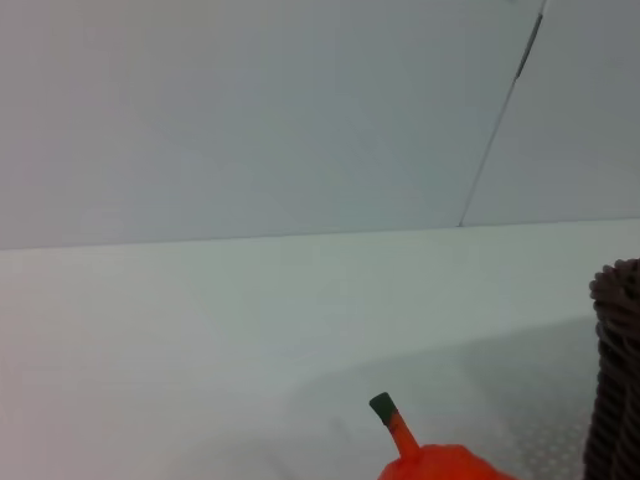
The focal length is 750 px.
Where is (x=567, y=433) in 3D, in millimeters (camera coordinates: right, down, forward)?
(133, 104, 405)

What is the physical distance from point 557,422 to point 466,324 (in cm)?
9.3

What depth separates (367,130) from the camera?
51.5 cm

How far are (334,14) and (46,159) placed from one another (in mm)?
186

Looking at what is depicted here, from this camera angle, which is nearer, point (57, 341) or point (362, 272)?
point (57, 341)

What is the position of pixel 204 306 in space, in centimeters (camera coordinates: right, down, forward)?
(-6.6, 3.8, 43.3)

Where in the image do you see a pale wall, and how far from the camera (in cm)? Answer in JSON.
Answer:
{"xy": [253, 83], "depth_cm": 45.5}

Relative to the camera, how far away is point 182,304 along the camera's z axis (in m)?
0.431

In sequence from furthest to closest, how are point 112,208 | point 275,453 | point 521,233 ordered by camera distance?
point 521,233 > point 112,208 > point 275,453

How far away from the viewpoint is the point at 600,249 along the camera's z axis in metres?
0.654

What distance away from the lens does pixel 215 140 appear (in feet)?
1.518

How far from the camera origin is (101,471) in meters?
0.307

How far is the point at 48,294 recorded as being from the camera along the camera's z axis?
16.12 inches

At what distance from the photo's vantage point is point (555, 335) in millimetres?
500

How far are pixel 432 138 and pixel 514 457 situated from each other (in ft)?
0.817

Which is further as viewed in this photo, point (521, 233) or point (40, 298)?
point (521, 233)

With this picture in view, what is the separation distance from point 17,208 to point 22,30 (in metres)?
0.101

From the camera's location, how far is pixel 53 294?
0.411m
